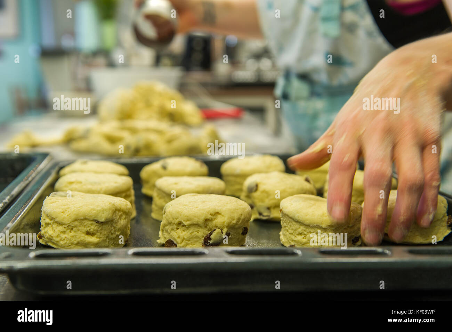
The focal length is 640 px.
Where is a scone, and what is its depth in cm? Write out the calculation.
Location: (84, 221)
Opposite edges: (41, 221), (129, 220)
Size in the image = sqrt((129 - 41)**2 + (221 - 220)**2) = 88 px
True size ~ 6.4 cm
Depth = focal length * true size / size in the image = 640 * 6.4 / 88 = 46.5 cm
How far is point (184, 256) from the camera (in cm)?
39.5
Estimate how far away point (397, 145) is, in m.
0.416
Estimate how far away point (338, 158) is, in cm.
41.9
